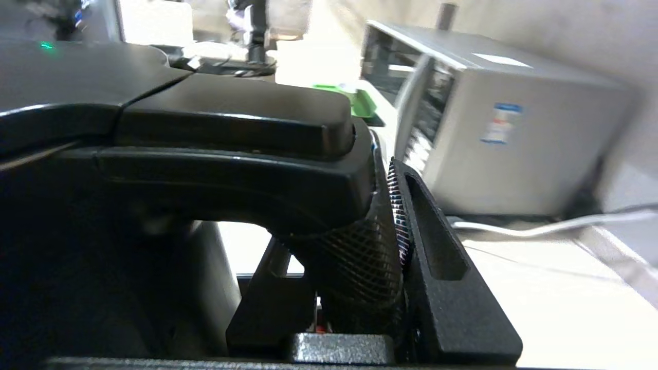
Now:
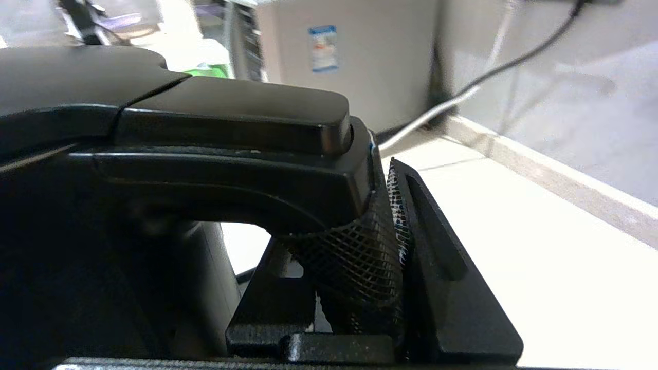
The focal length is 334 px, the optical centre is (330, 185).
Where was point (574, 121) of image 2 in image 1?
out of view
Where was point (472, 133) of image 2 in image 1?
[615, 252]
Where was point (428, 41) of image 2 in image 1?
[599, 145]
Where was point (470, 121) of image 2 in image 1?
[618, 239]
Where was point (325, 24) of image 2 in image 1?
[512, 103]
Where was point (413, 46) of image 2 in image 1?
[582, 145]
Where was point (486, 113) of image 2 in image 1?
[642, 238]
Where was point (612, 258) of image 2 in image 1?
out of view
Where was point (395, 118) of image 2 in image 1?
[531, 206]
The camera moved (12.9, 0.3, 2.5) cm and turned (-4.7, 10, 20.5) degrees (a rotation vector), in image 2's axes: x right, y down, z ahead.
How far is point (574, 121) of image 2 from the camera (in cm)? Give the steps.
In image 1: out of view, so can't triangulate
Depth by eye ≈ 48.2 cm
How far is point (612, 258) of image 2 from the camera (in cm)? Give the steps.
In image 1: out of view, so can't triangulate
Depth by eye ≈ 41.9 cm
